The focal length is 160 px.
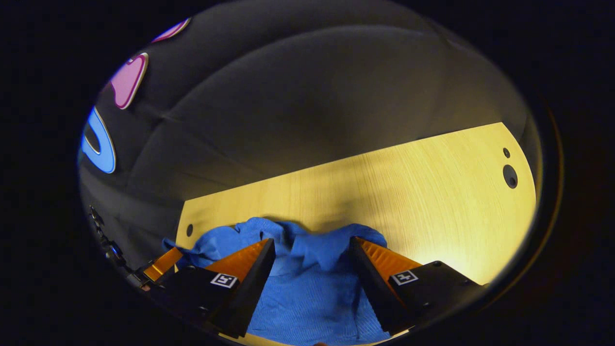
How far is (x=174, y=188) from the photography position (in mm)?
366

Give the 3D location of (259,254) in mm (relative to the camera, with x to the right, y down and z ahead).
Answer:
(-40, 78, 110)

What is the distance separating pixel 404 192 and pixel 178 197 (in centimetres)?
69.7

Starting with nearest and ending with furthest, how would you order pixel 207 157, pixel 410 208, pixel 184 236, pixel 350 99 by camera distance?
1. pixel 350 99
2. pixel 410 208
3. pixel 207 157
4. pixel 184 236

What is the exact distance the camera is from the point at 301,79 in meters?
0.126

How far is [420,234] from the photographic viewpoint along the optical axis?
16.0cm

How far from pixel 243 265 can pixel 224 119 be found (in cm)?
18.2

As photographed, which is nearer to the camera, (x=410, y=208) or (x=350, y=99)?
(x=350, y=99)

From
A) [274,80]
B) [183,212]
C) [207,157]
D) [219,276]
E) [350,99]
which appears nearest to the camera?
[219,276]

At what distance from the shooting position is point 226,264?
0.084 metres

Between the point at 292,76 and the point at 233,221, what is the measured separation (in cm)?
34.1

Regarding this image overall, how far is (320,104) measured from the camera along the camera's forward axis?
162 millimetres

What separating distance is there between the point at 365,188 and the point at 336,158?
3.32 inches

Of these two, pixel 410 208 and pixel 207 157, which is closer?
pixel 410 208

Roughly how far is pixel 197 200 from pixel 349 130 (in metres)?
0.549

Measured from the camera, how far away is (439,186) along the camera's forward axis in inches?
7.25

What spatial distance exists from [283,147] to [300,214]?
133 millimetres

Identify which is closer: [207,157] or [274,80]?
[274,80]

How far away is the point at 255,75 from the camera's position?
0.115 metres

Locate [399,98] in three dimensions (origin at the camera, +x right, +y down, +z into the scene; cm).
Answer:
(11.5, -10.7, 14.7)

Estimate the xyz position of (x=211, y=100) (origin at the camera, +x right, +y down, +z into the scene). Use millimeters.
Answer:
(-106, -93, 130)

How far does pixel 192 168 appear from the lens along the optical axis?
0.270 metres

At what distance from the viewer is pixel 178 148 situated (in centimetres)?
19.5
